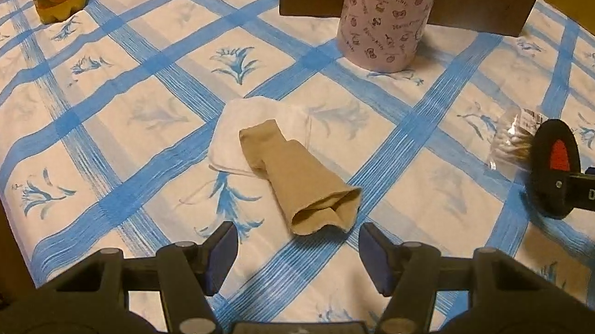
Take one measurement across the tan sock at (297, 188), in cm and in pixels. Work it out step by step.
True span ≈ 9.7 cm
Edge pixels: (239, 142), (349, 229)
Span in pixels = sqrt((349 - 239)^2 + (229 - 142)^2) = 140 px
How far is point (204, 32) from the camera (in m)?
0.34
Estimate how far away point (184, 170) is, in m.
0.24
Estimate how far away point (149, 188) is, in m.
0.23
